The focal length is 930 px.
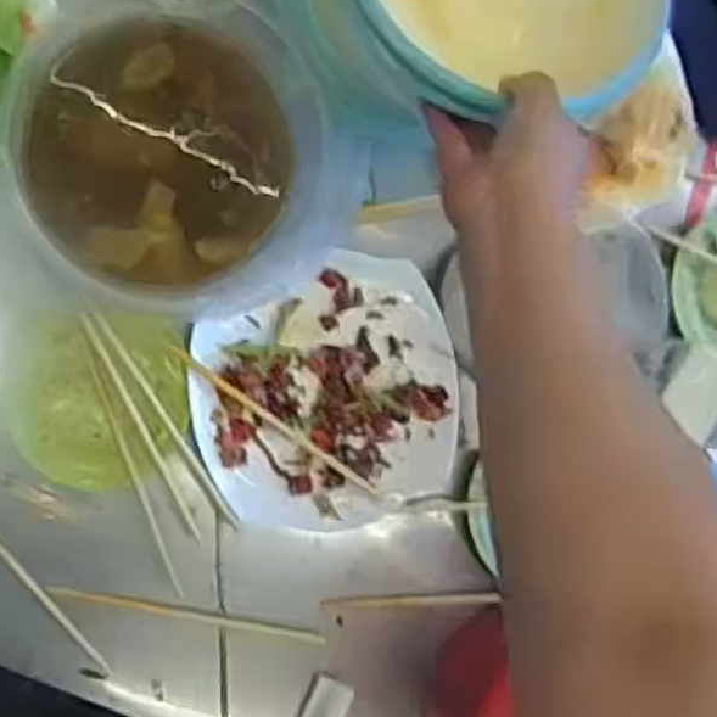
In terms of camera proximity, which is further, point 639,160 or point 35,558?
point 639,160

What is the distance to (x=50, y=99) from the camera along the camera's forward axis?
596 millimetres

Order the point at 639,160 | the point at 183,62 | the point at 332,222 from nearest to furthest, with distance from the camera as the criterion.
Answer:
1. the point at 183,62
2. the point at 332,222
3. the point at 639,160

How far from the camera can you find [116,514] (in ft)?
2.287

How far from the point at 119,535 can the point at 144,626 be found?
0.072 m

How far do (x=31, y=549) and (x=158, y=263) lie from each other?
243 mm

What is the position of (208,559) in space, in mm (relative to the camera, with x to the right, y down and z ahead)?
(-120, 154, 723)

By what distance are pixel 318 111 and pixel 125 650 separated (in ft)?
1.403

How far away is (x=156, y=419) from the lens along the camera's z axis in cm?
69.5

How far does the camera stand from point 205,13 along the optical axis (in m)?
0.686

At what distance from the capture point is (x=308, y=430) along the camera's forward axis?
0.749 m

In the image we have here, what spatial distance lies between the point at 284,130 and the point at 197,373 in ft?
0.636

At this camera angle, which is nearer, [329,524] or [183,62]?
[183,62]

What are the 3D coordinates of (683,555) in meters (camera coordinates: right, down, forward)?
(0.104, 0.064, 0.349)

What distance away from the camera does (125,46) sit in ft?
2.045

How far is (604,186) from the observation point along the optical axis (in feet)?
2.715

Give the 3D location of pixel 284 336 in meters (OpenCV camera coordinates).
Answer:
(-0.063, -0.018, 0.738)

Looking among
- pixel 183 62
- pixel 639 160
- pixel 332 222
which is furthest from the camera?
pixel 639 160

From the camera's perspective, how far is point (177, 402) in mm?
700

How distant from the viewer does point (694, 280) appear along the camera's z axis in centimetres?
86.3

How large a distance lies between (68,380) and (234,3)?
1.050 feet

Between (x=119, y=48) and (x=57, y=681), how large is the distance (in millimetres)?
475
